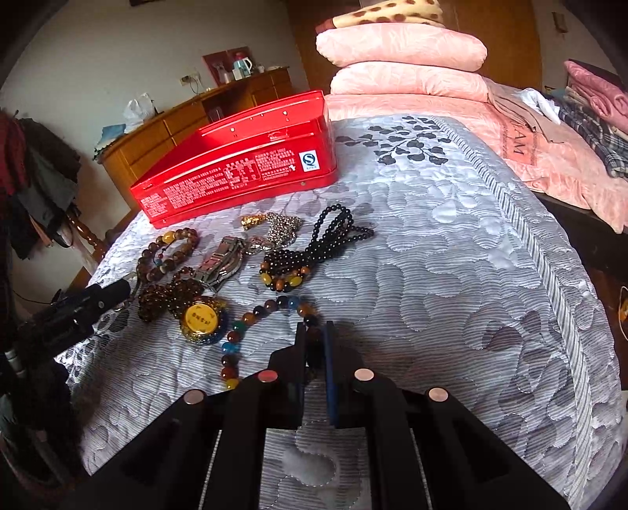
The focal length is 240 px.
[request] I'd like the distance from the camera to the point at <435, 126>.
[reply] around 0.295 m
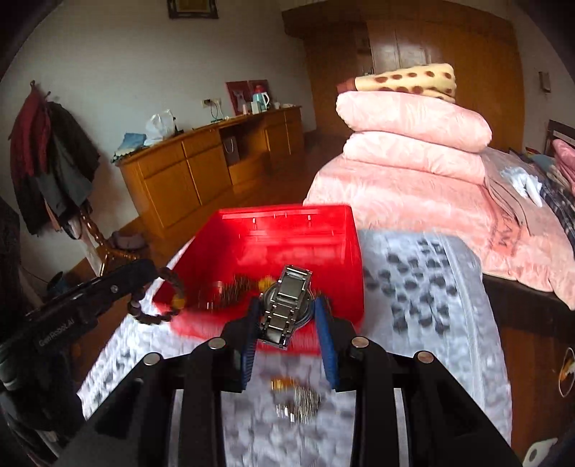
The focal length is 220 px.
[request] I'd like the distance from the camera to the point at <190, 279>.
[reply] around 0.313 m
